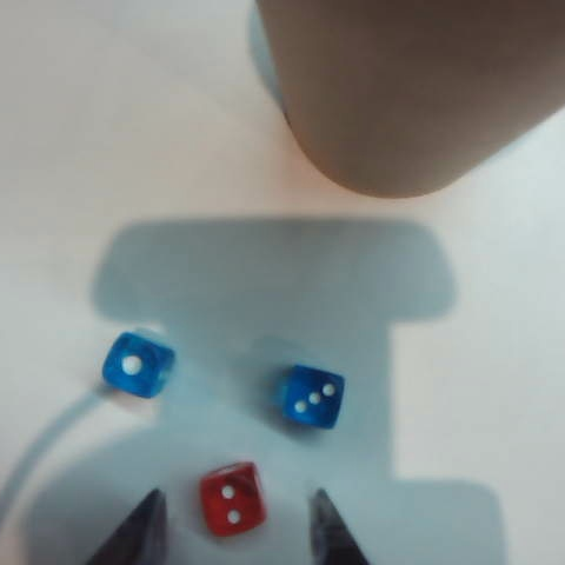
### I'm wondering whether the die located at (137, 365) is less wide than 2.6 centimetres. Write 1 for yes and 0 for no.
1

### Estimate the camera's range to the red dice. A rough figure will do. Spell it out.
twelve centimetres

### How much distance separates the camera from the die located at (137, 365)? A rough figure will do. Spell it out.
eleven centimetres

